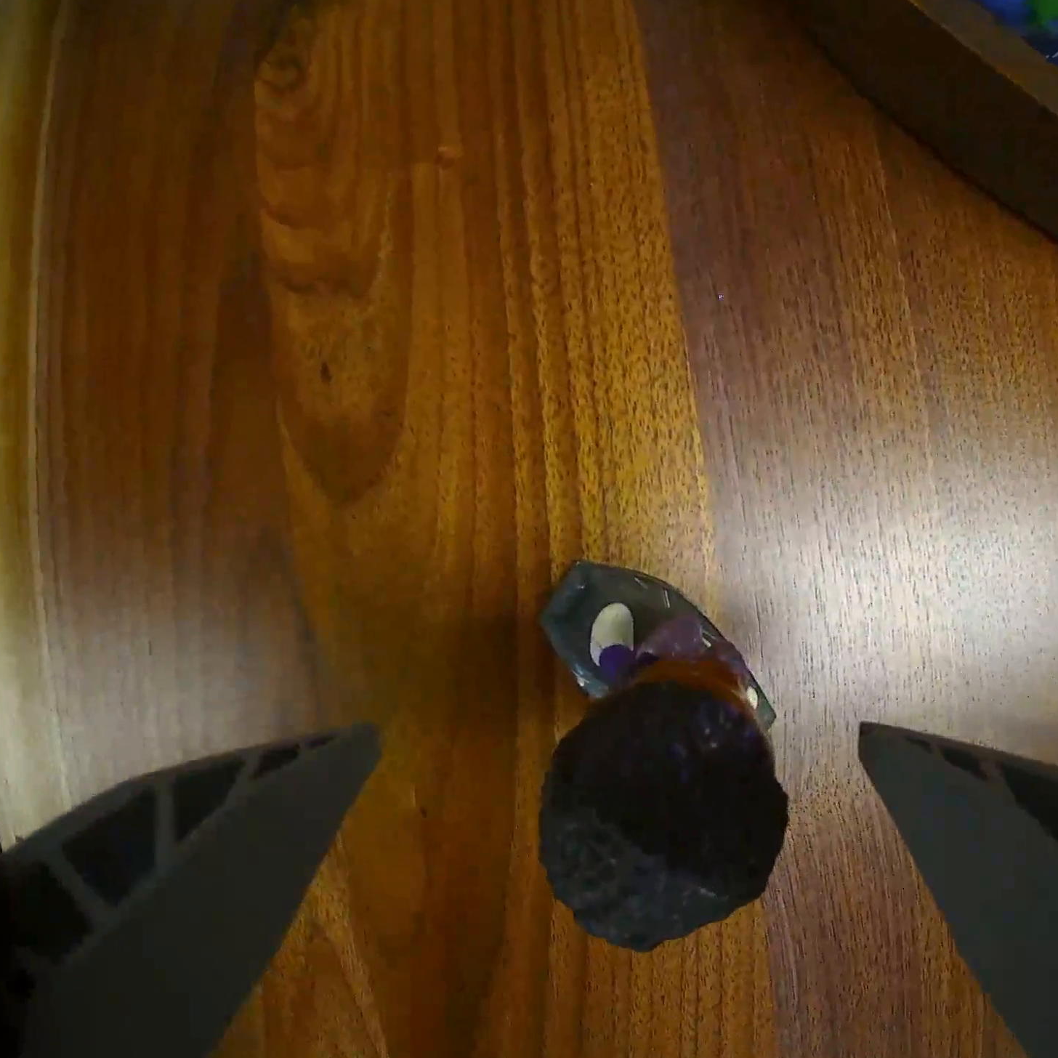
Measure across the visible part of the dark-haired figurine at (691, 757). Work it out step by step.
Actual size: about 3.5 cm
Edge pixels: (554, 756), (772, 759)
Size in the image = sqrt((772 - 554)^2 + (759 - 756)^2) = 218 px
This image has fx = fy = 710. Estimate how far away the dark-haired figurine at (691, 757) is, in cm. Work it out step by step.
Distance from the camera = focal length * actual size / size in the image = 710 * 3.5 / 218 = 11.4 cm
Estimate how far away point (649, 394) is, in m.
0.206
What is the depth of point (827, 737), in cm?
20.6
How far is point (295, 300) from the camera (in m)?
0.210
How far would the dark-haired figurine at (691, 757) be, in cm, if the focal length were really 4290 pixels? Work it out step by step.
Distance from the camera = focal length * actual size / size in the image = 4290 * 3.5 / 218 = 68.9 cm
